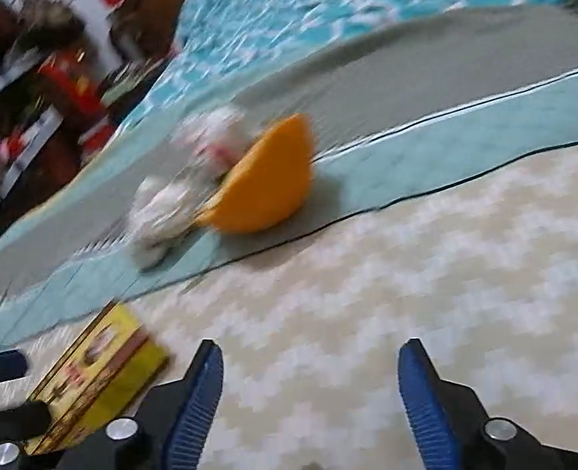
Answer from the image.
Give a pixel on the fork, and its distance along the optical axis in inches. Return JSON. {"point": null, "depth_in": null}
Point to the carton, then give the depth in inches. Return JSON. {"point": [99, 378], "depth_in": 7.6}
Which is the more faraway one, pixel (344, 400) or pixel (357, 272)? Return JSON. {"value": "pixel (357, 272)"}
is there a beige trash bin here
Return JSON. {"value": false}
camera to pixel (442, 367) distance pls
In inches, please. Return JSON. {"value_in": 5.7}
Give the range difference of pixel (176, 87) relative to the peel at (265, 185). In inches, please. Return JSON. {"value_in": 26.0}
